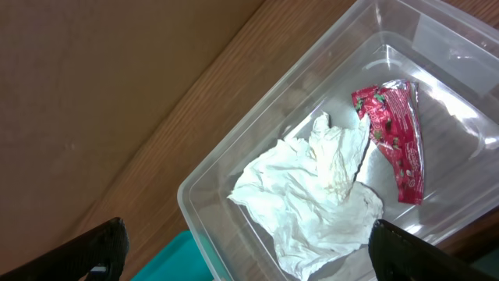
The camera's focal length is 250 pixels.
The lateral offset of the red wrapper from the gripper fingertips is 15.3 centimeters right.
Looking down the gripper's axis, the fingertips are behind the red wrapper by 20.5 centimeters.
